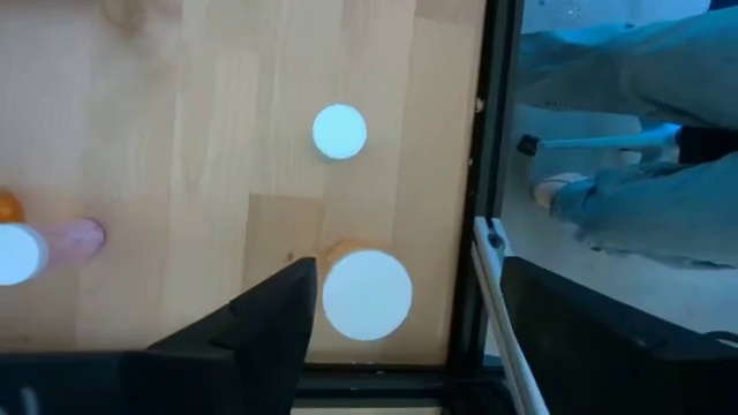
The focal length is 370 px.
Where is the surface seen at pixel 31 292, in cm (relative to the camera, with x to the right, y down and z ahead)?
(-19.9, 4.7, 21.6)

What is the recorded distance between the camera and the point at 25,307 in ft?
0.71

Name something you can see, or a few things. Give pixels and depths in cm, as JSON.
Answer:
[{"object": "orange bottle", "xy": [366, 292], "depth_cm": 18.4}]

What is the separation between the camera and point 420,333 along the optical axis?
264mm

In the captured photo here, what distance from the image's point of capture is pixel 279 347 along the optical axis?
0.254 ft

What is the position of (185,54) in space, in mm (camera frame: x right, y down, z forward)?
(-113, -94, 223)

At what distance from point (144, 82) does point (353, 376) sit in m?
0.22

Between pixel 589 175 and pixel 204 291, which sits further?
pixel 589 175

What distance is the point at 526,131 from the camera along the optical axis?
1.11 meters

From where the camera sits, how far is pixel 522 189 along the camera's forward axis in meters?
1.12

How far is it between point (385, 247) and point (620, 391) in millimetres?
197

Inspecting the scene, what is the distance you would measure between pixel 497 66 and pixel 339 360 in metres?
0.23

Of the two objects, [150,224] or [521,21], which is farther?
[521,21]

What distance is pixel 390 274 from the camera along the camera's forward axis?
0.18 metres

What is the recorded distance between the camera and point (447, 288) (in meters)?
0.27

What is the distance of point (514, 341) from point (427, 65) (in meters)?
0.18

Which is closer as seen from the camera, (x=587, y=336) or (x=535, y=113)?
(x=587, y=336)

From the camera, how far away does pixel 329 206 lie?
245 millimetres
